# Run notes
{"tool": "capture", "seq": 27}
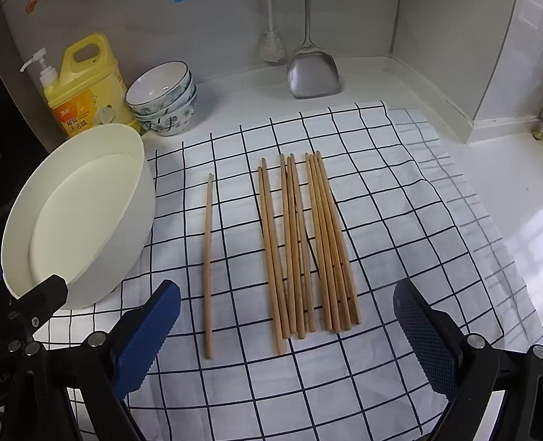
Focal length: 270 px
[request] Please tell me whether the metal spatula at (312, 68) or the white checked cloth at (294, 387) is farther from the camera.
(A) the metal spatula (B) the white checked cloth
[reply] (A) the metal spatula
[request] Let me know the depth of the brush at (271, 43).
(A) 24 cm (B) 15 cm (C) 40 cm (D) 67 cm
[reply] (C) 40 cm
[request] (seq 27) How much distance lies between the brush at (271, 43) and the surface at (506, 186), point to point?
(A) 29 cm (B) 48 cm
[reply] (B) 48 cm
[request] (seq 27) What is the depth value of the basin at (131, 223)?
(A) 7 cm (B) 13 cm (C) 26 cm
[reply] (C) 26 cm
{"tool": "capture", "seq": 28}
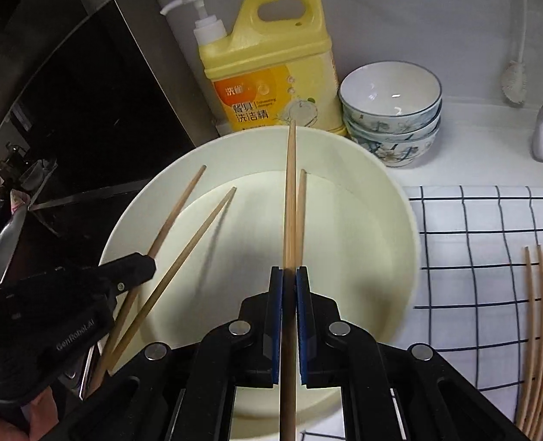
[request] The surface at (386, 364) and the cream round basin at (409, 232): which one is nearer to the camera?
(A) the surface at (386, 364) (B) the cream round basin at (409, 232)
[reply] (A) the surface at (386, 364)
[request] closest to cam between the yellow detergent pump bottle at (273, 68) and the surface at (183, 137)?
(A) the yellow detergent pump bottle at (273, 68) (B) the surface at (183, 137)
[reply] (A) the yellow detergent pump bottle at (273, 68)
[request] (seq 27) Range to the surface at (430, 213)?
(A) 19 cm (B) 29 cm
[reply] (B) 29 cm
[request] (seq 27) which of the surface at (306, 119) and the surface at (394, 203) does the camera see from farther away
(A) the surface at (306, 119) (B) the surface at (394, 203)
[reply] (A) the surface at (306, 119)
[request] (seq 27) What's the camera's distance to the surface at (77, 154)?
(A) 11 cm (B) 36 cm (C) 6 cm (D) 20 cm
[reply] (B) 36 cm
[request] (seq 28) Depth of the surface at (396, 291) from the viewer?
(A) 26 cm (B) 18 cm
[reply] (B) 18 cm
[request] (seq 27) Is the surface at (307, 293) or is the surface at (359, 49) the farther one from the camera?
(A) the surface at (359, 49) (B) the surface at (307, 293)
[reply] (A) the surface at (359, 49)
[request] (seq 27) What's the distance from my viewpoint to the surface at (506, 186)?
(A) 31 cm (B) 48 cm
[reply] (A) 31 cm
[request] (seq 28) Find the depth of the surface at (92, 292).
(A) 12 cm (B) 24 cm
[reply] (A) 12 cm
